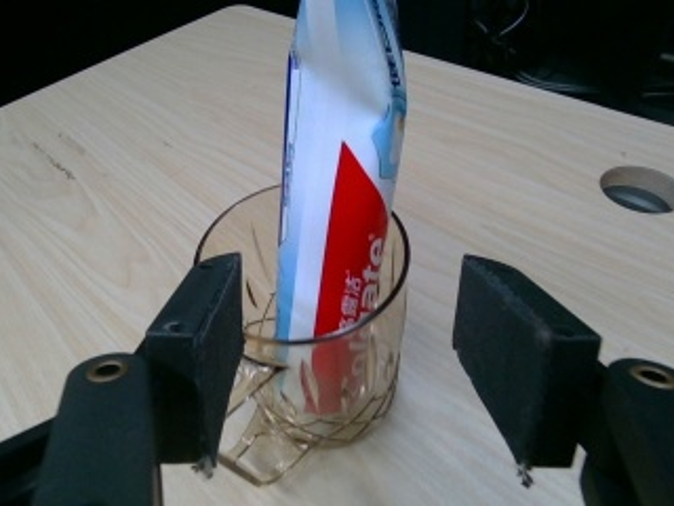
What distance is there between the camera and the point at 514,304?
8.1 centimetres

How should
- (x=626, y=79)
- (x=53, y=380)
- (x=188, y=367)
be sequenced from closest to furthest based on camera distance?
(x=188, y=367), (x=53, y=380), (x=626, y=79)

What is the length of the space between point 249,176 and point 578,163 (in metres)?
0.241

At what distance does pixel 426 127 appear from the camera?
38.2 centimetres

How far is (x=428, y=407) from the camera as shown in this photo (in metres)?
0.224

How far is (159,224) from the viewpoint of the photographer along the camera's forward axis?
12.75 inches

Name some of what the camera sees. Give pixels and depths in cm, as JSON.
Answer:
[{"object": "tube", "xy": [338, 180], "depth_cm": 15.2}, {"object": "cup", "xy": [312, 348], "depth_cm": 14.0}]

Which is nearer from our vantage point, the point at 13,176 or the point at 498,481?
the point at 498,481

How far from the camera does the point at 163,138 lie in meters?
0.401

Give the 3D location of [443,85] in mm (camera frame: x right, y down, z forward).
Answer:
(96, -153, 424)

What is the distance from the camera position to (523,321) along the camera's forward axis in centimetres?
7.7

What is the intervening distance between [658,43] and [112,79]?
1.282 meters

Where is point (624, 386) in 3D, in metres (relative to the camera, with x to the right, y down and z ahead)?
(0.040, 0.018, 0.066)

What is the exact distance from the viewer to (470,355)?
0.098 m

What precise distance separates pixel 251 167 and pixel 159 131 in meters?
0.114

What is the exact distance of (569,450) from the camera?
7.7 centimetres

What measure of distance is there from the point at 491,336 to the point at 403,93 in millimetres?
86
